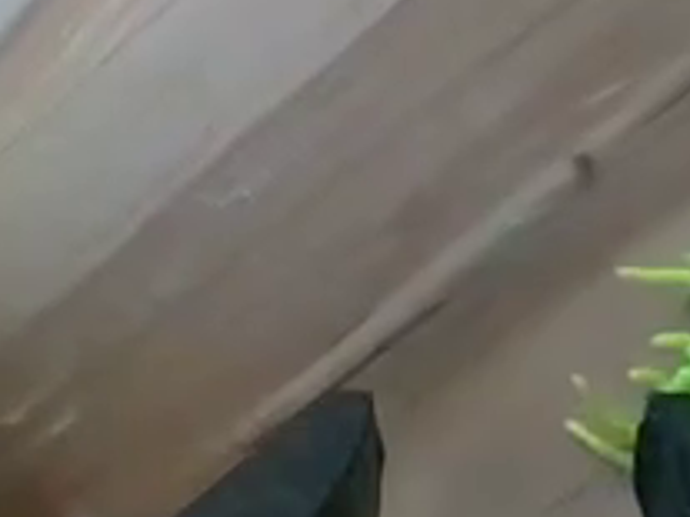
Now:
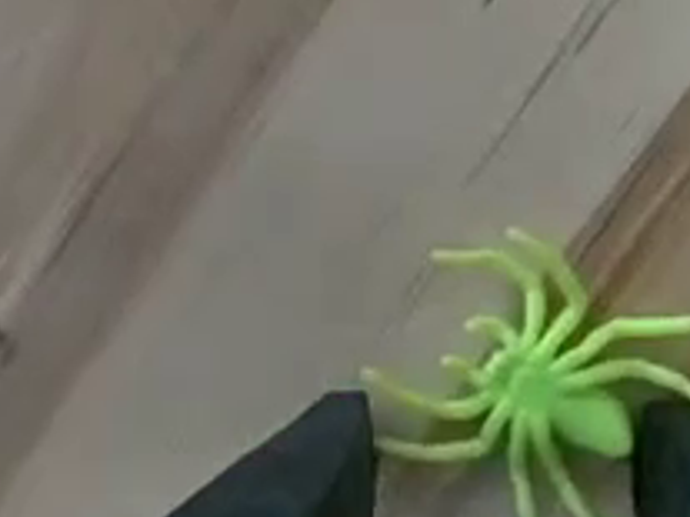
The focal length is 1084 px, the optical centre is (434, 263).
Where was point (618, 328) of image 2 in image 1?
moved
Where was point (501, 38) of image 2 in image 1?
out of view
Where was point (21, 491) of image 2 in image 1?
[550, 319]
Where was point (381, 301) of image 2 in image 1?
out of view
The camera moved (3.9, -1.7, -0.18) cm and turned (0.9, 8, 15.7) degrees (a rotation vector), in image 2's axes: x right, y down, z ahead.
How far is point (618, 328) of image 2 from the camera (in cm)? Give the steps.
In image 1: it moved, so can't triangulate
Depth ≈ 9.4 cm
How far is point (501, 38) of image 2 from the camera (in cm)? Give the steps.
In image 1: out of view, so can't triangulate
Depth ≈ 9.0 cm
